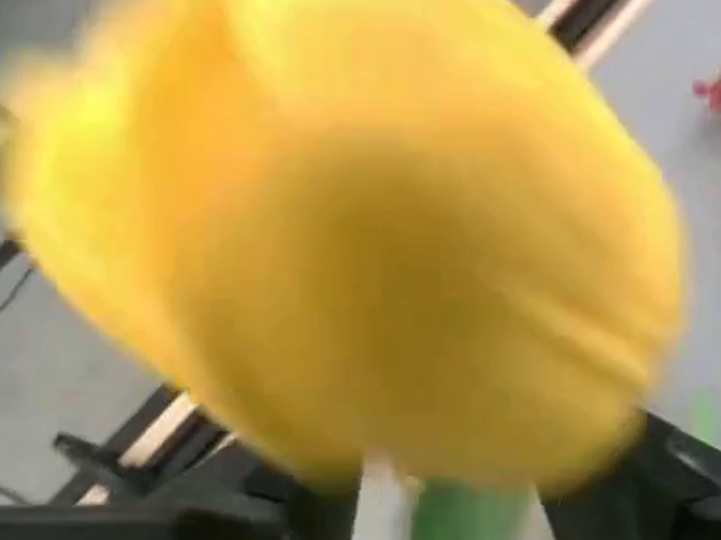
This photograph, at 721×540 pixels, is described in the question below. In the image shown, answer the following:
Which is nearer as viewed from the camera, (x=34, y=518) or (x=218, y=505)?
(x=34, y=518)

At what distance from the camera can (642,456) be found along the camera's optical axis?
0.067 meters

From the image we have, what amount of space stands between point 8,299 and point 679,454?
2033 mm

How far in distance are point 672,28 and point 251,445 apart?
19.65 inches

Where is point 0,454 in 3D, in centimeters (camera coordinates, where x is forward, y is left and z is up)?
(154.6, 91.8, -47.1)

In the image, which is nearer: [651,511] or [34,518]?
[34,518]

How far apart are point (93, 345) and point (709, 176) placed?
1592 millimetres

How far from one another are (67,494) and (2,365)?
1.522 meters

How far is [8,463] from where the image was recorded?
5.011 ft

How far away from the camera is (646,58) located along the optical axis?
1.447 feet

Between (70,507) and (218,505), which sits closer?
(70,507)

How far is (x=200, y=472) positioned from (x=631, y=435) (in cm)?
5.2

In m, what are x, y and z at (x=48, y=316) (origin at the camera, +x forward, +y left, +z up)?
(1.721, 0.881, -0.131)

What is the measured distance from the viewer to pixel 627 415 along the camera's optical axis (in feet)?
0.243

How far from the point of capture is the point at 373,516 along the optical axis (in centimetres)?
33.5

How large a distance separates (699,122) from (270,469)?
436mm

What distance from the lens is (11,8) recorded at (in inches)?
97.61

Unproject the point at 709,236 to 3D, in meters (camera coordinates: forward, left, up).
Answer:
(0.365, -0.220, 0.021)

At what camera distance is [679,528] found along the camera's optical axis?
5.6 centimetres

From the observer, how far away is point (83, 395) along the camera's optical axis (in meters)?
1.565

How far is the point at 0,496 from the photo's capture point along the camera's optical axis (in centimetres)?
148.9
